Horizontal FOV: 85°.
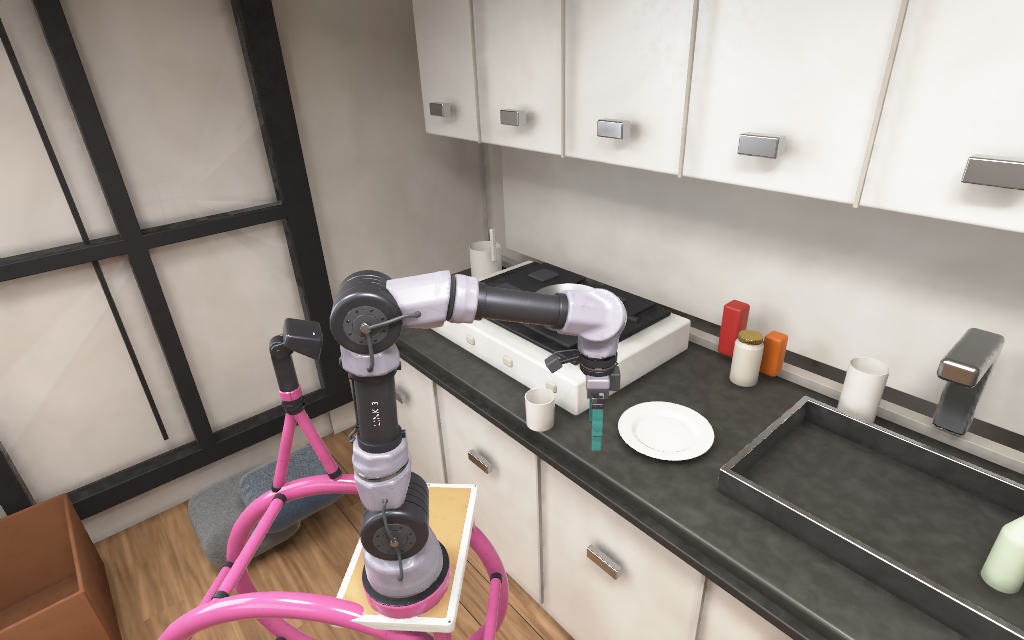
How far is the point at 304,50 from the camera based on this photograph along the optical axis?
8.080 ft

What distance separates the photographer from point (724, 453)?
161.4 centimetres

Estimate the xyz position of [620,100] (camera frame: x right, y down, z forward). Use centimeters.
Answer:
(32.9, -66.5, 169.9)

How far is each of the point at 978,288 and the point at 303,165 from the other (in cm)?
251.5

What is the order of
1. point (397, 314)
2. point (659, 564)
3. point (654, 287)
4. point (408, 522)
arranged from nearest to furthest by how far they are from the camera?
point (397, 314) < point (408, 522) < point (659, 564) < point (654, 287)

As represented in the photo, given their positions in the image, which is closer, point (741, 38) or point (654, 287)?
point (741, 38)

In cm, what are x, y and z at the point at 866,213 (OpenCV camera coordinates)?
(106.5, -32.0, 168.5)

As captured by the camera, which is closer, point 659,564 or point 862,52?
point 862,52

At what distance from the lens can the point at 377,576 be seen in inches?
42.14

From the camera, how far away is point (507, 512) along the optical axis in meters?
2.15

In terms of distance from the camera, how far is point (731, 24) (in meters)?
1.38

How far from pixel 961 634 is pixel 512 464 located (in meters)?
1.26

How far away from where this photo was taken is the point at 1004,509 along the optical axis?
139.1 cm

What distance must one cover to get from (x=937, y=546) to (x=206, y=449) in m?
2.80

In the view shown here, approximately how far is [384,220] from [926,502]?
2.54 m

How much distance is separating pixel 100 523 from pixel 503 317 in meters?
2.67

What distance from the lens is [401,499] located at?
1014 mm

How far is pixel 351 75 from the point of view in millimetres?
2630

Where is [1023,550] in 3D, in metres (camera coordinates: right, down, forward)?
(1.033, 0.465, 1.132)

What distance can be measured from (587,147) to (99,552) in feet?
9.02

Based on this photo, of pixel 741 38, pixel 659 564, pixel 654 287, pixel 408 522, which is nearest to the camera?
pixel 408 522

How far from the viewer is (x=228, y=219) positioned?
2.41 meters

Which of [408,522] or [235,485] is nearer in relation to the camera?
[408,522]
